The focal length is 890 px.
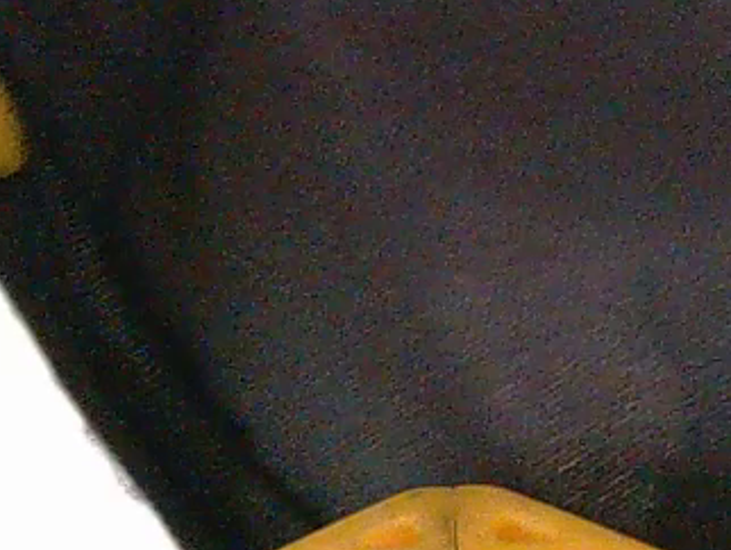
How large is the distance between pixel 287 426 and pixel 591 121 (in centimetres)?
5.7

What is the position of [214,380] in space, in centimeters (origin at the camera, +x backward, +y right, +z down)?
(-12.9, -2.1, 1.5)

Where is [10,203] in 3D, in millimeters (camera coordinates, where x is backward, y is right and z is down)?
(-141, -55, -11)

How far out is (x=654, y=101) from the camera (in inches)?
4.12

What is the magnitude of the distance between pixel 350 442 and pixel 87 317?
0.159ft

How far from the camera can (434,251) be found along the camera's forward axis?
116mm

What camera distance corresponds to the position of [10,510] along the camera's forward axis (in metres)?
0.251

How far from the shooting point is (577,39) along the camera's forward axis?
0.111m

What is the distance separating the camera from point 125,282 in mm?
141

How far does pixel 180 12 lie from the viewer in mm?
143

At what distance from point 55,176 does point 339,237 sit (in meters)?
0.055

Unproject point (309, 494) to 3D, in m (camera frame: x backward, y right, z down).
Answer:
(-0.119, -0.007, 0.028)

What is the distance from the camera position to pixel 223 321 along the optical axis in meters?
0.129

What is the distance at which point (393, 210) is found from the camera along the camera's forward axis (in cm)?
11.9

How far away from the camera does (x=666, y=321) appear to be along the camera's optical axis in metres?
0.102
